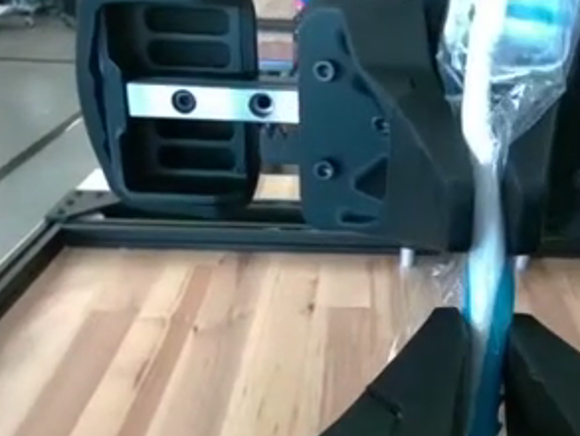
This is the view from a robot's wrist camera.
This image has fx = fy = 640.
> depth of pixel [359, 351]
The camera is 471 millimeters from pixel [359, 351].
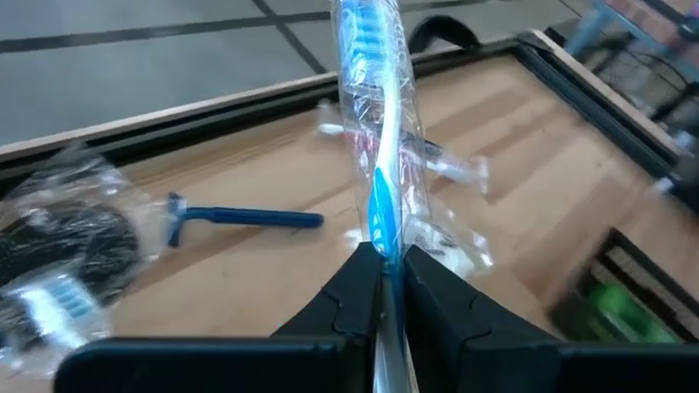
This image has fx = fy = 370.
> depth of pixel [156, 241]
The camera is 249 millimeters from pixel [156, 241].
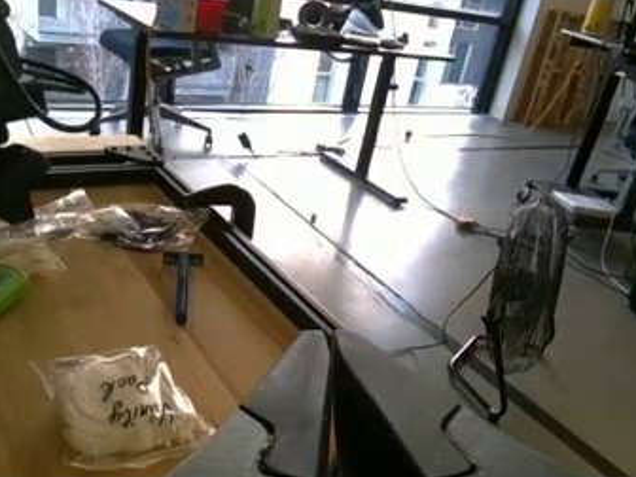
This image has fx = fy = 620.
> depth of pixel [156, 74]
The camera is 2945 millimeters from pixel [156, 74].
